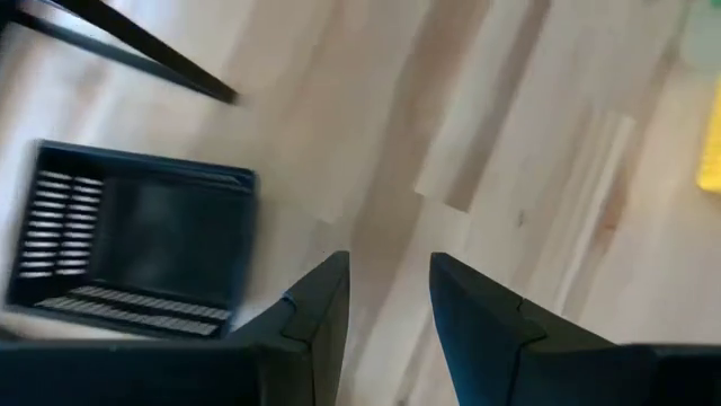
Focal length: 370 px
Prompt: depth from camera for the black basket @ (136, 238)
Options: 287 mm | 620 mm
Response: 287 mm

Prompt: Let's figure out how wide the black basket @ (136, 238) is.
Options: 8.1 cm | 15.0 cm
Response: 15.0 cm

